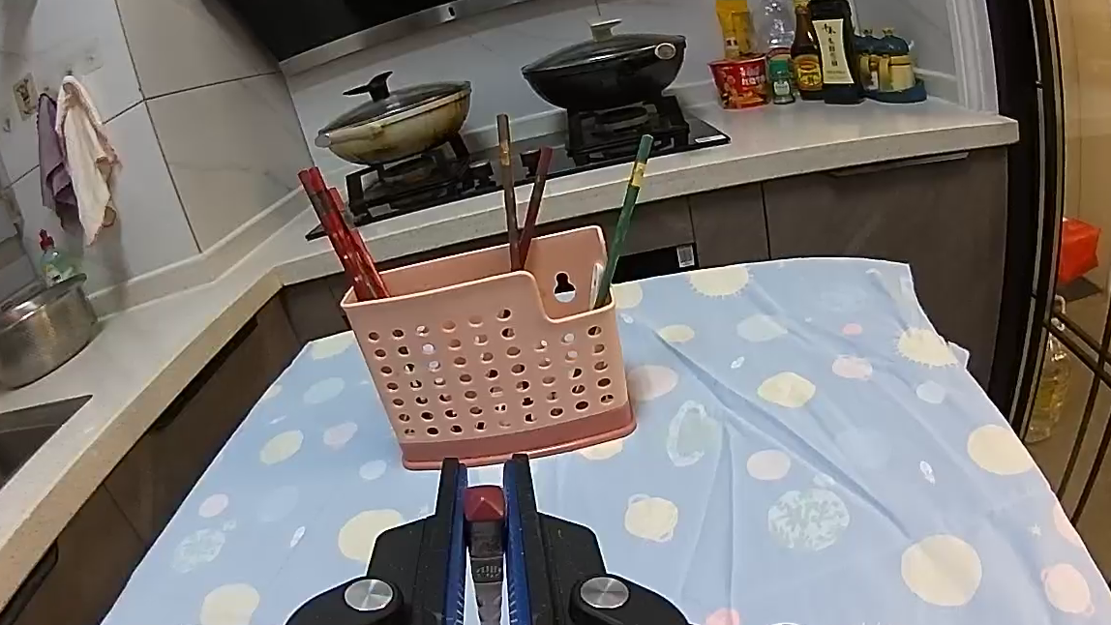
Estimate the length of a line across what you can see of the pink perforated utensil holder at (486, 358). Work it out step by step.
Physical size ≈ 17.9 cm
Edges: (371, 377), (617, 331)
Size in pixels = √((617 − 371)² + (377 − 331)²) = 250 px
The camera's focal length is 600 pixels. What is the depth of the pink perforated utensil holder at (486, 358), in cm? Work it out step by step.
Depth = focal length × physical size / size in pixels = 600 × 17.9 / 250 = 43.0 cm
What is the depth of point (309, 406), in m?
0.602
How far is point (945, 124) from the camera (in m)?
0.733
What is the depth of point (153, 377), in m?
0.654
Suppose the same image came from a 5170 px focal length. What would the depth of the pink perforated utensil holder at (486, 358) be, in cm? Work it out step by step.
Depth = focal length × physical size / size in pixels = 5170 × 17.9 / 250 = 370.2 cm
